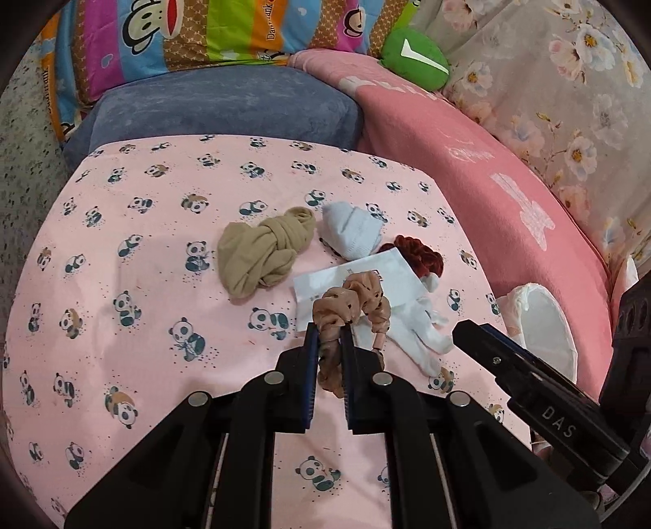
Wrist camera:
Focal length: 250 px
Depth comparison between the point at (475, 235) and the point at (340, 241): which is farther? point at (475, 235)
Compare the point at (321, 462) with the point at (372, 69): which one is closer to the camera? point at (321, 462)
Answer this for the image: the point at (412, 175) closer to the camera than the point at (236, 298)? no
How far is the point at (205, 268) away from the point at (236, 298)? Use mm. 44
